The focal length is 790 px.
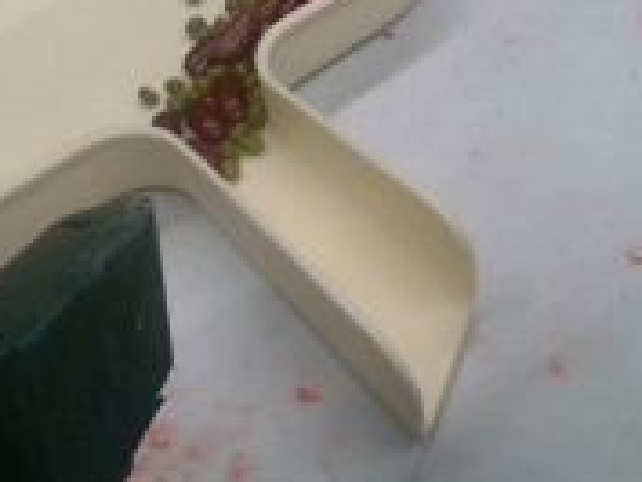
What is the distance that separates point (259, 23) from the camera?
0.195 metres

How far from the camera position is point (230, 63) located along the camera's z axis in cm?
18.9

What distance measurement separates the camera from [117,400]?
97 millimetres

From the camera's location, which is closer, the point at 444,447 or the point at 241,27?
the point at 444,447

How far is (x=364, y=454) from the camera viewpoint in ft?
0.442

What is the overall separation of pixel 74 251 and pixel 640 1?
0.158 meters

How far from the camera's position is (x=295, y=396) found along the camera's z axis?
0.143 meters

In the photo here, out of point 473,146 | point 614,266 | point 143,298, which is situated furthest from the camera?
point 473,146

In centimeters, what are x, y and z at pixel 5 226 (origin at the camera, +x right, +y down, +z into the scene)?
(-6.2, -0.2, 16.3)

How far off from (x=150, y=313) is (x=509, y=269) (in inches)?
2.94

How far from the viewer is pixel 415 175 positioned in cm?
17.0

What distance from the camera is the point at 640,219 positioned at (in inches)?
6.13

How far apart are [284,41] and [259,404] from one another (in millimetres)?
80

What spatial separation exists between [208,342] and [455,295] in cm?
4.8

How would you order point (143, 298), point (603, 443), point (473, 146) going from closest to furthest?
1. point (143, 298)
2. point (603, 443)
3. point (473, 146)

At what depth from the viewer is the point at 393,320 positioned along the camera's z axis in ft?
0.492

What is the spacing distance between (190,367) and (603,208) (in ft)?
0.291

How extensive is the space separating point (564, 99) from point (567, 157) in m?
0.018

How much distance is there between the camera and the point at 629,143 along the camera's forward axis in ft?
0.550

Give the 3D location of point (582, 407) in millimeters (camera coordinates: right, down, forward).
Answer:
(46, 30, 134)

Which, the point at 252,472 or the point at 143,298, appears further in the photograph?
the point at 252,472

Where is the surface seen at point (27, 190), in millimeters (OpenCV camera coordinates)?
(-57, -10, 161)

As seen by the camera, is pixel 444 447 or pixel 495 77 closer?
pixel 444 447
